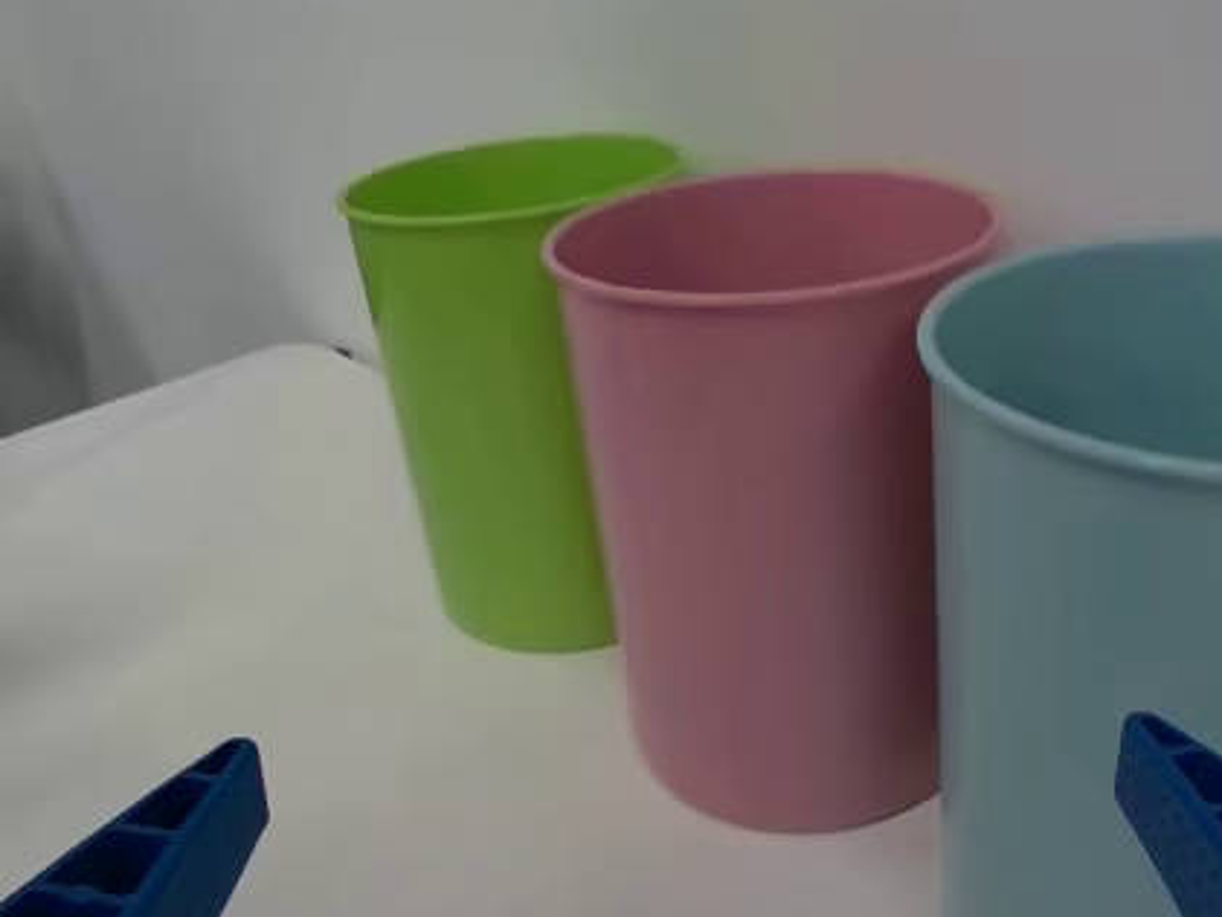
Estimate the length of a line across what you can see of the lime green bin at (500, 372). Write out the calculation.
Actual size: about 25.4 cm
Opposite edges: (447, 617), (517, 141)
Size in pixels = sqrt((517 - 447)^2 + (617 - 141)^2) = 481 px
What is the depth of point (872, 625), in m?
0.399
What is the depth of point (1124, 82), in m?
0.402
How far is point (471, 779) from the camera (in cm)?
49.0
